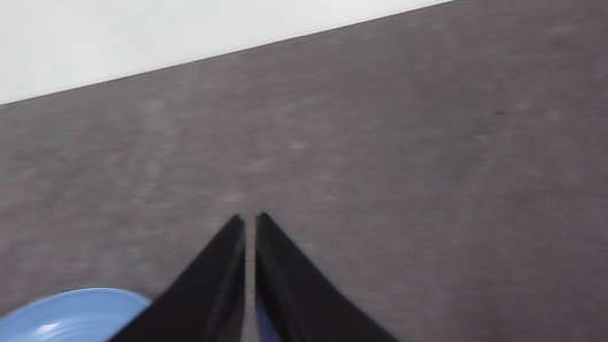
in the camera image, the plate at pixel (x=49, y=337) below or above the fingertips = below
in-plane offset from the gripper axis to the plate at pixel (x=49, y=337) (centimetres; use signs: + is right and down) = [-14.4, 22.2]
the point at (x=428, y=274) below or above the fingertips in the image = below
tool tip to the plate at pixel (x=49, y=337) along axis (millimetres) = 190
